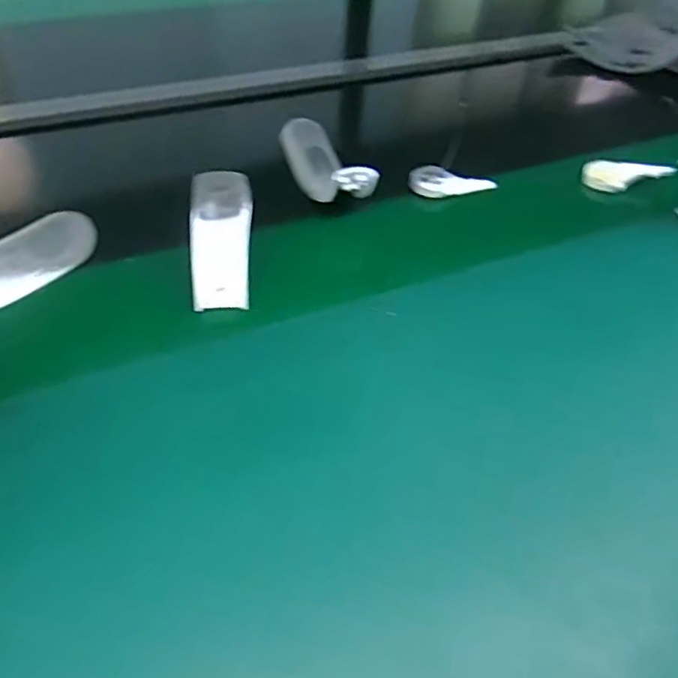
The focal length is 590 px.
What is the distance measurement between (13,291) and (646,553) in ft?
2.072

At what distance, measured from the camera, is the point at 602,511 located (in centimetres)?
58.5

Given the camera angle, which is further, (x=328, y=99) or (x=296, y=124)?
(x=328, y=99)

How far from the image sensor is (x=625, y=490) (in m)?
0.574

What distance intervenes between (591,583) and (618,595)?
0.088 ft

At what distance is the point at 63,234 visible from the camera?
52.9 cm

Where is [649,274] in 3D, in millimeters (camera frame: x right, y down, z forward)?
(331, -69, 631)

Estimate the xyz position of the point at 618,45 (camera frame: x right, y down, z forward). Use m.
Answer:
(0.441, -0.463, 0.934)

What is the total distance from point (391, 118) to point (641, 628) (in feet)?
3.811

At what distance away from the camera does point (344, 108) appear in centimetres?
143.8

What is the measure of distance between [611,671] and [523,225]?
17.80 inches

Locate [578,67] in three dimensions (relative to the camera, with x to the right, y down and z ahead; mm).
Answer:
(389, -441, 961)

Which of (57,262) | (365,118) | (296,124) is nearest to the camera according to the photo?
(57,262)

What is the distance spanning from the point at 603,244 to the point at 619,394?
16.7 centimetres

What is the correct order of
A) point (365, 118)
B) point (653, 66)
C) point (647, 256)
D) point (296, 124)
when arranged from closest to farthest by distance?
1. point (647, 256)
2. point (296, 124)
3. point (653, 66)
4. point (365, 118)

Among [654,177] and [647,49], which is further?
[647,49]

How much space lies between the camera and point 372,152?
144.1cm

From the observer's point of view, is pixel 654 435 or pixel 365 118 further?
pixel 365 118

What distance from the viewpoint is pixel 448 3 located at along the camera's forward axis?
124.4 cm

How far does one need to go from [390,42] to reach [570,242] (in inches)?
32.92

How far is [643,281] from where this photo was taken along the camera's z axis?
631mm

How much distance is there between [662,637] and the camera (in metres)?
0.535

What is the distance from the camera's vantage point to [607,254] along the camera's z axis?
642 mm
